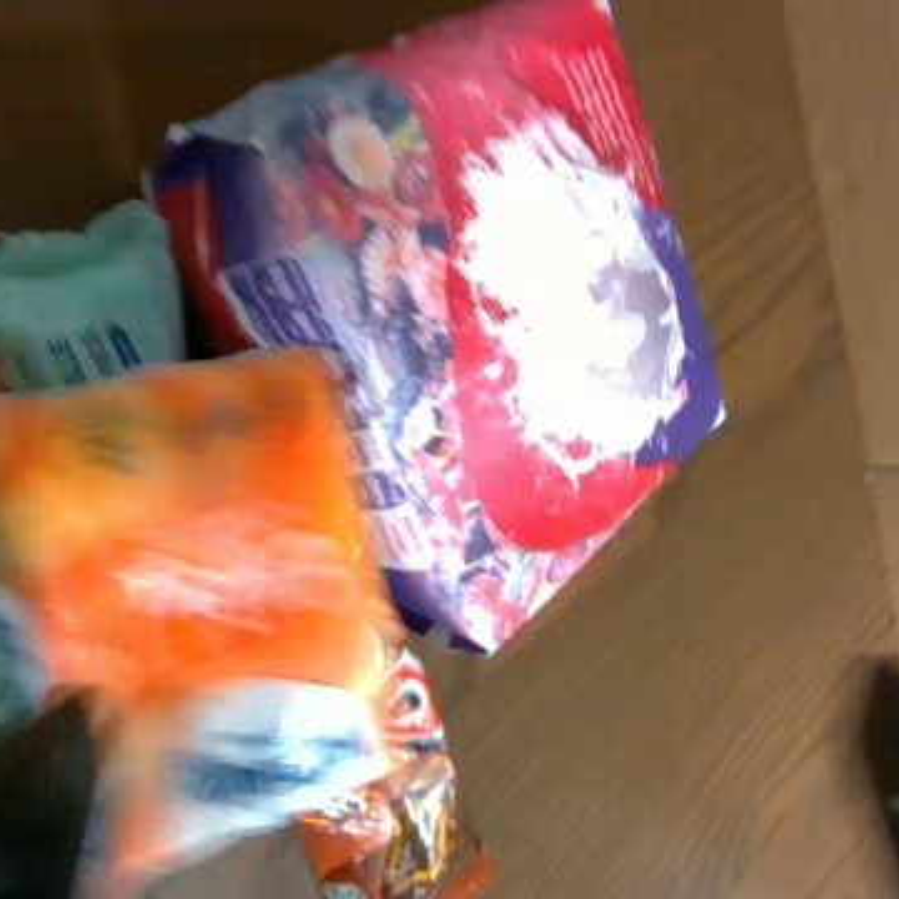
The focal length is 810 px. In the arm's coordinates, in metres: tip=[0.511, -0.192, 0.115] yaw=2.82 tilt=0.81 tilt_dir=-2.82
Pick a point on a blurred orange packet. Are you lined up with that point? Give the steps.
Blurred orange packet: at (178, 588)
Going straight down, the gripper lands at: (270, 666)
Error right in the image ≈ -0.015 m
Error up in the image ≈ 0.014 m
Image right, in the arm's axes = (cos(yaw), sin(yaw)) = (cos(2.82), sin(2.82)) = (-0.949, 0.316)
Image up, in the arm's axes = (-sin(yaw), cos(yaw)) = (-0.316, -0.949)
Move = error right × image right + error up × image up = -0.015 × (-0.949, 0.316) + 0.014 × (-0.316, -0.949) = (0.010, -0.018) m
New position = tip + move = (0.511, -0.192) + (0.010, -0.018) = (0.521, -0.210) m
Length of the move = √(0.010² + (-0.018)²) = 0.021 m
Lined up (within 0.02 m)? 0.021 ≥ 0.02, so no
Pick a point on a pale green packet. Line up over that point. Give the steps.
Pale green packet: at (16, 350)
Going straight down, the gripper lands at: (270, 666)
Error right in the image ≈ -0.032 m
Error up in the image ≈ 0.052 m
Image right, in the arm's axes = (cos(yaw), sin(yaw)) = (cos(2.82), sin(2.82)) = (-0.949, 0.316)
Image up, in the arm's axes = (-sin(yaw), cos(yaw)) = (-0.316, -0.949)
Move = error right × image right + error up × image up = -0.032 × (-0.949, 0.316) + 0.052 × (-0.316, -0.949) = (0.014, -0.059) m
New position = tip + move = (0.511, -0.192) + (0.014, -0.059) = (0.525, -0.251) m
Length of the move = √(0.014² + (-0.059)²) = 0.061 m
Lined up to begin with (within 0.02 m)? 0.061 ≥ 0.02, so no
